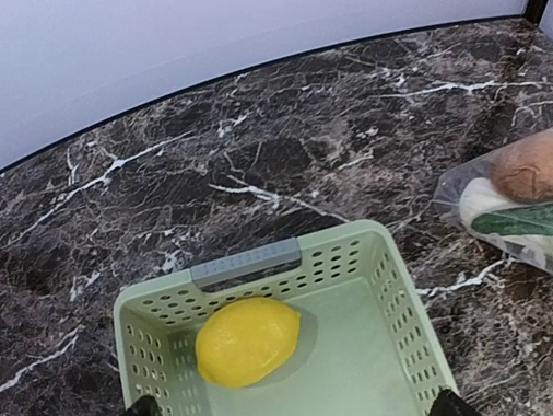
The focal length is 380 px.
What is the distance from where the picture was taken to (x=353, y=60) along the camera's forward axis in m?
0.49

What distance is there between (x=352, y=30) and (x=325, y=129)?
220 millimetres

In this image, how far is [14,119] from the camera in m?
0.44

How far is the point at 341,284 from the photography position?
324mm

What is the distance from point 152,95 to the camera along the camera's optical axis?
1.671 ft

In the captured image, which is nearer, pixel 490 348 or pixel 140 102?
pixel 490 348

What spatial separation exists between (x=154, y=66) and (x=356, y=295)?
0.39m

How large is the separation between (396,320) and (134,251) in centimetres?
26.2

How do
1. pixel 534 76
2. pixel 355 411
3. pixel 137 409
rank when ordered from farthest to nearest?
pixel 534 76 → pixel 355 411 → pixel 137 409

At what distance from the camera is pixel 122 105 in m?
0.50

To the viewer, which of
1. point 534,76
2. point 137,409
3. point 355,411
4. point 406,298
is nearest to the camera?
point 137,409

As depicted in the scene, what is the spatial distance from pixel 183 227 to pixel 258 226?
0.08 m

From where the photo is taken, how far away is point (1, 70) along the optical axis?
1.245 ft

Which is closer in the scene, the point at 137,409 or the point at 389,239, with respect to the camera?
the point at 137,409

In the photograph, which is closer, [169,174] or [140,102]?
[169,174]

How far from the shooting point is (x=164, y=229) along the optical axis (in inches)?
14.93

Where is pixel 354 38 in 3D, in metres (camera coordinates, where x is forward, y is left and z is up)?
(0.545, -0.122, 0.268)

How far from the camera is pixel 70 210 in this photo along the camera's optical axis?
1.338 feet

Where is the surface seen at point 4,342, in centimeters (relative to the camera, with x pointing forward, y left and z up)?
(32.6, 30.6, -14.7)

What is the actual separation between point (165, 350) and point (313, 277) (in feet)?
0.47

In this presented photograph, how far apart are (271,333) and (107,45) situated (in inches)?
15.88

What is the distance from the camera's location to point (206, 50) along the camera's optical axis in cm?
48.5

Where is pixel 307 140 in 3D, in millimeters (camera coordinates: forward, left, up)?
(422, -35, 76)
